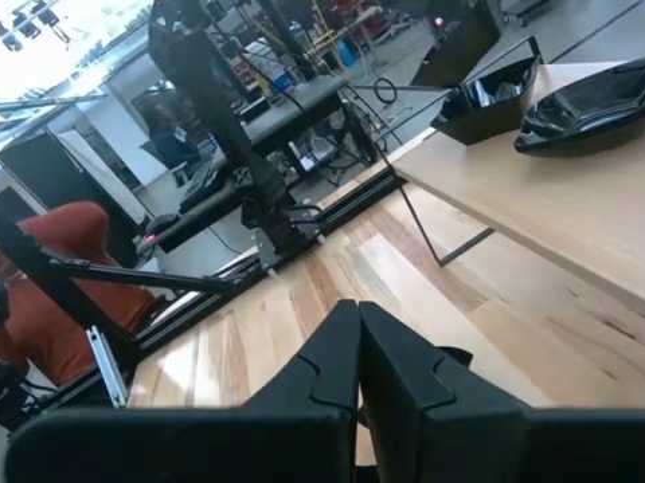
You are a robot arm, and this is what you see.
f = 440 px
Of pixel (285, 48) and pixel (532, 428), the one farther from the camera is pixel (285, 48).
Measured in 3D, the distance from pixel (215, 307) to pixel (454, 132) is 21.6 inches.
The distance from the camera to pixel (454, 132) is 15.3 inches.
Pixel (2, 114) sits 148.4 inches from the camera.
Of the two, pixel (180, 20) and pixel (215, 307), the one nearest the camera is pixel (180, 20).
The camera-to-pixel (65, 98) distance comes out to 157.2 inches.
